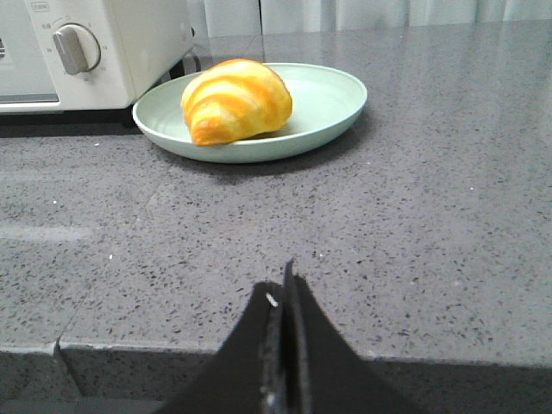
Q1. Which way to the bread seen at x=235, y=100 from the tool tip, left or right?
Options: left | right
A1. left

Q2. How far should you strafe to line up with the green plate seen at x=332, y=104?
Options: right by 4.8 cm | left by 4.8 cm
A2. right by 4.8 cm

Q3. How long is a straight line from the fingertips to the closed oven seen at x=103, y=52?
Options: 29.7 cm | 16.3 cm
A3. 29.7 cm

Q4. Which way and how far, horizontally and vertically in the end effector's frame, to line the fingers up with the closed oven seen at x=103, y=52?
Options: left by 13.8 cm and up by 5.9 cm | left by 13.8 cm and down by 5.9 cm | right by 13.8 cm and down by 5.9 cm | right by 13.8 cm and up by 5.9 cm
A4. left by 13.8 cm and up by 5.9 cm

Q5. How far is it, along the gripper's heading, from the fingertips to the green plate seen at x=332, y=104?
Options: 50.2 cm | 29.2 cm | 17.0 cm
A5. 29.2 cm

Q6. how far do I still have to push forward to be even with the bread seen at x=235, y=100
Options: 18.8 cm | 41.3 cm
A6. 18.8 cm

